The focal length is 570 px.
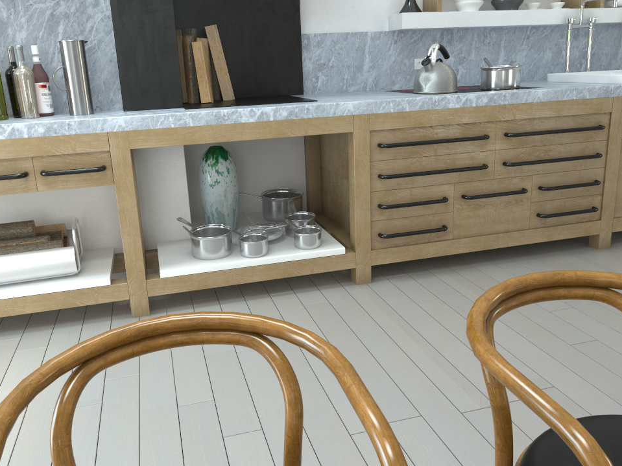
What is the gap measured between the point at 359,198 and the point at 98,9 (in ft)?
5.28

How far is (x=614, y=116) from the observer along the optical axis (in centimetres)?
325

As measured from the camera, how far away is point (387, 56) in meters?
3.75

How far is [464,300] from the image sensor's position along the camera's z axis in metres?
2.84

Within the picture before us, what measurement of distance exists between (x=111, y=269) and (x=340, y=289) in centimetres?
117

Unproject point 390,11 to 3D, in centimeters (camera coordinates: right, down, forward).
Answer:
(51, -144, 370)

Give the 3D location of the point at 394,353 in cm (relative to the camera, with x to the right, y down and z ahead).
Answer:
(34, 49, 236)

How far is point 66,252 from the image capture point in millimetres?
2662

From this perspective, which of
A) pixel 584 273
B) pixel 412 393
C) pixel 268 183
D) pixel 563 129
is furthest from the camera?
pixel 268 183

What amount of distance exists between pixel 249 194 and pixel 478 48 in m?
1.87

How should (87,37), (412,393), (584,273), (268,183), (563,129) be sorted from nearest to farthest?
1. (584,273)
2. (412,393)
3. (87,37)
4. (563,129)
5. (268,183)

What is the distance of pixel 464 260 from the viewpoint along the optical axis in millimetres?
3390

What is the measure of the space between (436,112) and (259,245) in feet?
3.71

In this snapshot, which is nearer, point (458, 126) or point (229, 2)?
point (458, 126)

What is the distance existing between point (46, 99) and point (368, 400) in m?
2.48

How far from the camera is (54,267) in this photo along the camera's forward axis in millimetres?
2648

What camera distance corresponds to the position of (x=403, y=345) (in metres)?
2.42

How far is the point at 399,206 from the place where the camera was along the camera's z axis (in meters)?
2.98

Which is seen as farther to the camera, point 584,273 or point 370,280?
point 370,280

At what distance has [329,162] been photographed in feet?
11.7

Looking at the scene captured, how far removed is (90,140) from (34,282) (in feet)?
2.42

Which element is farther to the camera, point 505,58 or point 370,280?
point 505,58

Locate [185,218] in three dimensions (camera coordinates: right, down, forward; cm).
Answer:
(-71, -8, 324)
